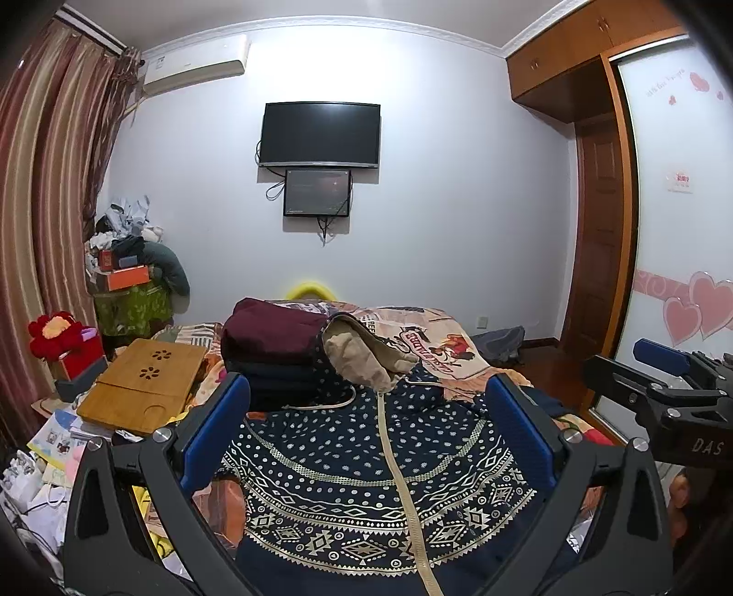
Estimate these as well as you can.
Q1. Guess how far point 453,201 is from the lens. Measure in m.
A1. about 1.744 m

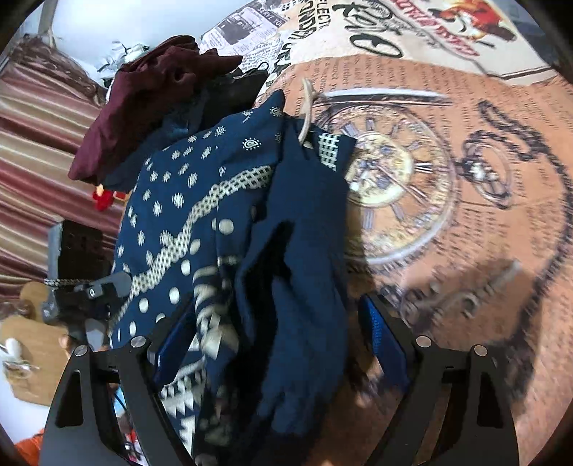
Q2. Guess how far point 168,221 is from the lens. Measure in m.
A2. about 0.146 m

